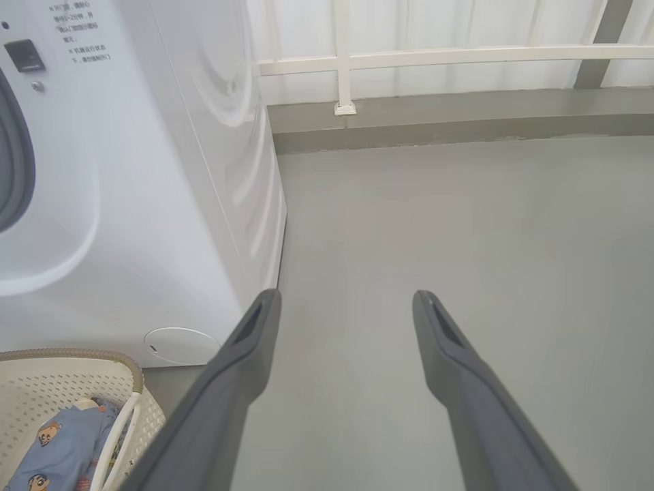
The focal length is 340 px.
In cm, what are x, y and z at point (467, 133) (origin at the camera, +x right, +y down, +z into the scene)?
(40.7, -32.4, 97.0)

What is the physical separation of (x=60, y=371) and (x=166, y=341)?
13.7cm

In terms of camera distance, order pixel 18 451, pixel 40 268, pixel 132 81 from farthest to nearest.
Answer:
pixel 18 451
pixel 40 268
pixel 132 81

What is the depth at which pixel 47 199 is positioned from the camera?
324 mm

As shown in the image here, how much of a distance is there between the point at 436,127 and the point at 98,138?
888mm

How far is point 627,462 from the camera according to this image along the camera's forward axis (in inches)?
14.92

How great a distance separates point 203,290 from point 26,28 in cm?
26.7

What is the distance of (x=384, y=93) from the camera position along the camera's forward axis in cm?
110.7

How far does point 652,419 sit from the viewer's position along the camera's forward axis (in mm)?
408

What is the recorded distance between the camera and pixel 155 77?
245mm

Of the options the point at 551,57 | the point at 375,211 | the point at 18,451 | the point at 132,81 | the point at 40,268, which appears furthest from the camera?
the point at 551,57

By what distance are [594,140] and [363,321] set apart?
2.868 feet

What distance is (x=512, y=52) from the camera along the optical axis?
0.912m

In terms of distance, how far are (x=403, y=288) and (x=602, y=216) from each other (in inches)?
18.58

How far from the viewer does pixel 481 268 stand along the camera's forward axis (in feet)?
2.029

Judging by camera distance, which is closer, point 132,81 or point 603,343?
point 132,81

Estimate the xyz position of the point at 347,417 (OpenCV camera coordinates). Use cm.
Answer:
(2.7, 23.1, 45.2)

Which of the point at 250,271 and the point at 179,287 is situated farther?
the point at 250,271

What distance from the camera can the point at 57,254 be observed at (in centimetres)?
36.8

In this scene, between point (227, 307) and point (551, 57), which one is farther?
point (551, 57)

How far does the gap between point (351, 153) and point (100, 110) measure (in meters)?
0.765

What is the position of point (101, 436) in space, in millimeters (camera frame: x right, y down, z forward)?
(-284, 240, 422)

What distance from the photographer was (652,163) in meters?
0.803
